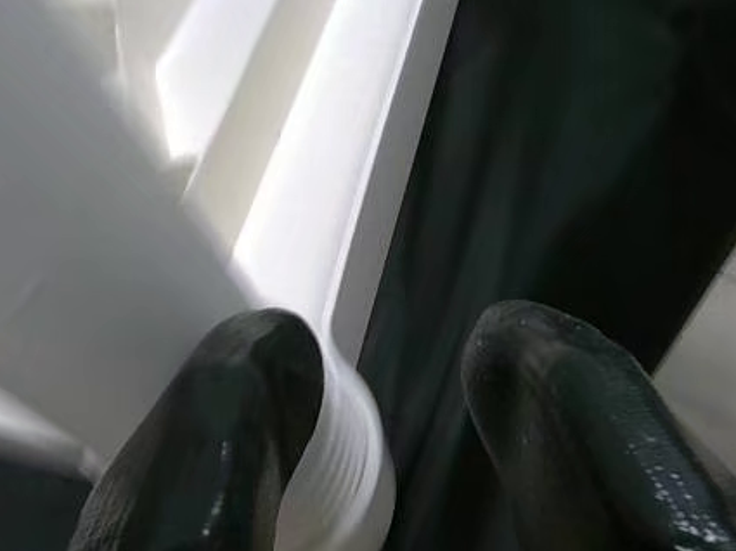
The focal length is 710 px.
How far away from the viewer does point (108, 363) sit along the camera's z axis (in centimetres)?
8.1

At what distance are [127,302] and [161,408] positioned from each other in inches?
0.63

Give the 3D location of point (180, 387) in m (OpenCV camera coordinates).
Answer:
(-0.019, 0.011, 0.071)

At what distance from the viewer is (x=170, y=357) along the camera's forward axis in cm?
8.7

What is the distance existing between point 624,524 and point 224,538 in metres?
0.03

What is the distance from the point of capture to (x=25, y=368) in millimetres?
73

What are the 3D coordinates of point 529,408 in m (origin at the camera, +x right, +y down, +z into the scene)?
(0.017, 0.014, 0.077)

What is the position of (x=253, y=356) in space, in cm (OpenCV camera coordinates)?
(-1.2, 0.9, 7.6)

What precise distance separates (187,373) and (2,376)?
0.79 inches

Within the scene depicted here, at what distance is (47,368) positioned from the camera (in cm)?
7.5

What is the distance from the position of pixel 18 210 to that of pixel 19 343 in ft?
0.05

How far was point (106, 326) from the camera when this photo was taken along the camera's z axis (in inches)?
3.09

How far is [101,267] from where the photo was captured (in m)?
0.07

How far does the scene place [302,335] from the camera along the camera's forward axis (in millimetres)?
88

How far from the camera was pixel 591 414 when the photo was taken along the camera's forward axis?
0.07m

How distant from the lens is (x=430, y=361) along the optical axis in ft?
0.54

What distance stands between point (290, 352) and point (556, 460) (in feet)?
0.11
